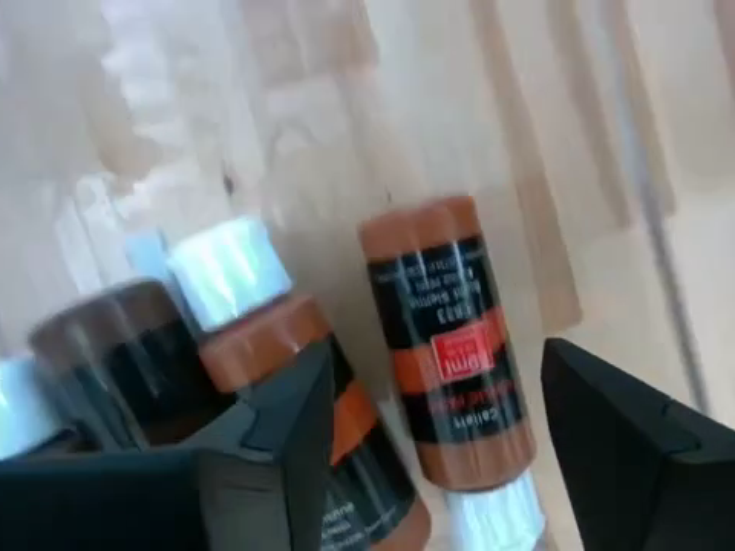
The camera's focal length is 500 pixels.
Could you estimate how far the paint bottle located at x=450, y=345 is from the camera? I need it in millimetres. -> It's 121 mm away.
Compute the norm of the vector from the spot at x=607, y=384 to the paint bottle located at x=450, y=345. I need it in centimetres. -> Roughly 4.9 cm.
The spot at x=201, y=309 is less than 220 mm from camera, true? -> yes
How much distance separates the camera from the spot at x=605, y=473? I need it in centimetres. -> It's roughly 7.2 cm from the lens.
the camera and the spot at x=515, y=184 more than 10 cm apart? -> yes
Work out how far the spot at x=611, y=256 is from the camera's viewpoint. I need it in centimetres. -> Approximately 16.3 cm.
